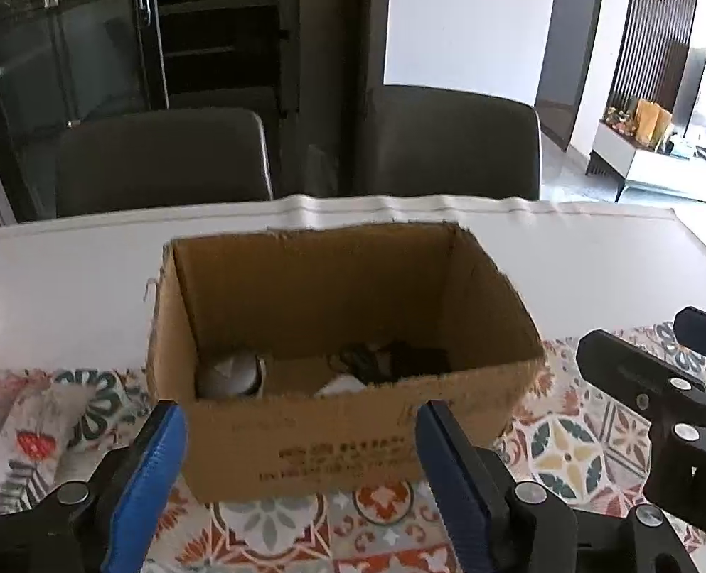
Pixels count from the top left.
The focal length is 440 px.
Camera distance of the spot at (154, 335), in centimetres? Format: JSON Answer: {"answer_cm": 23.3}
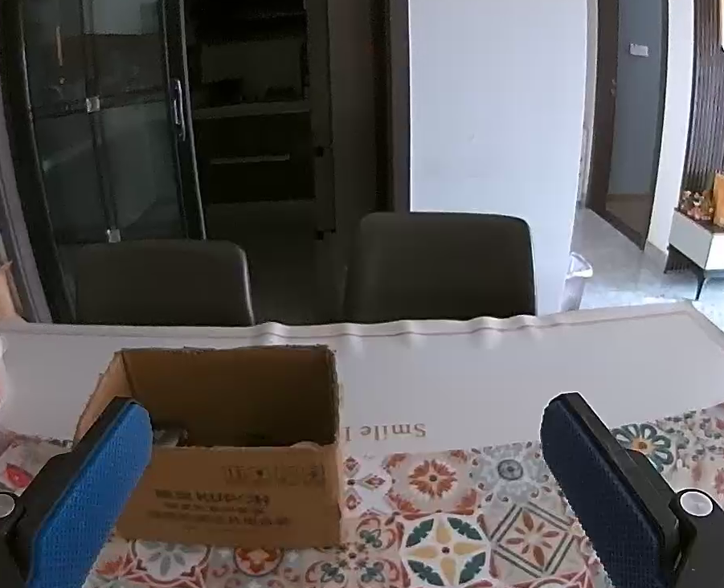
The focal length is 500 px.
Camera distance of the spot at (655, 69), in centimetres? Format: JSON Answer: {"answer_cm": 275.6}
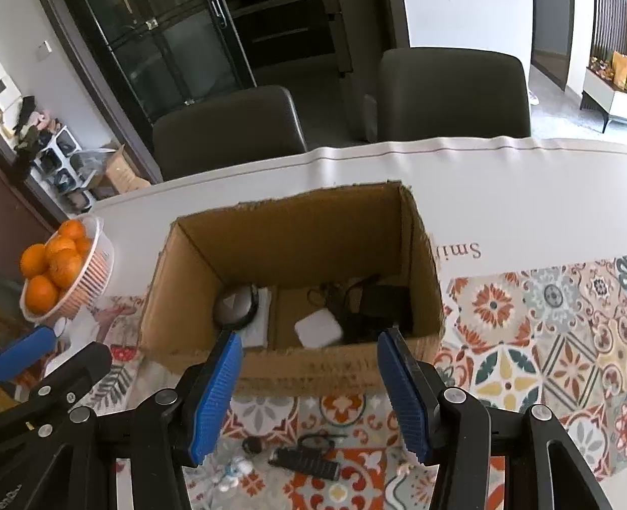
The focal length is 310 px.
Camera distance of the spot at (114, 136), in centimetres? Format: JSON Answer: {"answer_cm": 141.7}
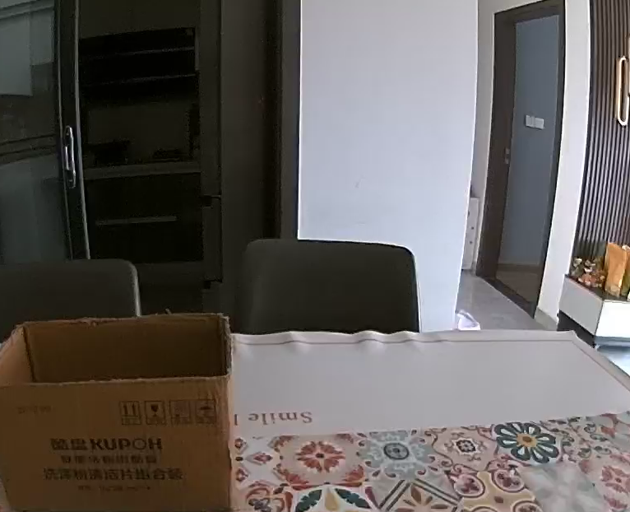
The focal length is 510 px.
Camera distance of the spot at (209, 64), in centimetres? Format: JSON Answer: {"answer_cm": 171.1}
